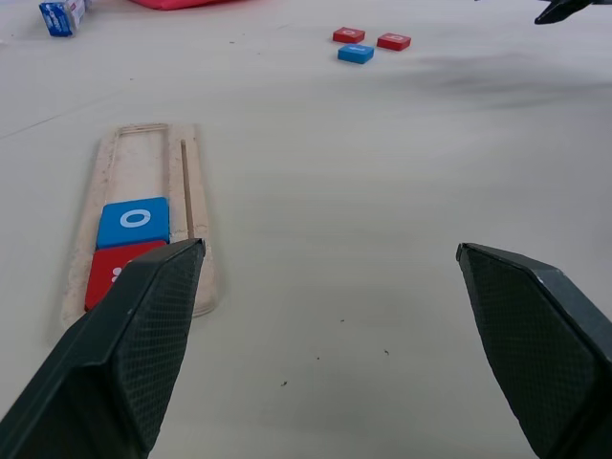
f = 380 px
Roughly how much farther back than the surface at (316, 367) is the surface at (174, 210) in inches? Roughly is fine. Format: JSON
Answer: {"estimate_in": 3}
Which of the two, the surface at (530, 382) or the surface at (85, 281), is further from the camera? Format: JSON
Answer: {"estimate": "surface at (85, 281)"}
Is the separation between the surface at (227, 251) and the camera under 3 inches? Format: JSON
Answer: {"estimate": false}
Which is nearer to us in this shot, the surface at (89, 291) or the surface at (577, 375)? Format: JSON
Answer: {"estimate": "surface at (577, 375)"}
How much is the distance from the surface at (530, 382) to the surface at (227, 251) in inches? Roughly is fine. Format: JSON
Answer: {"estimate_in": 5}
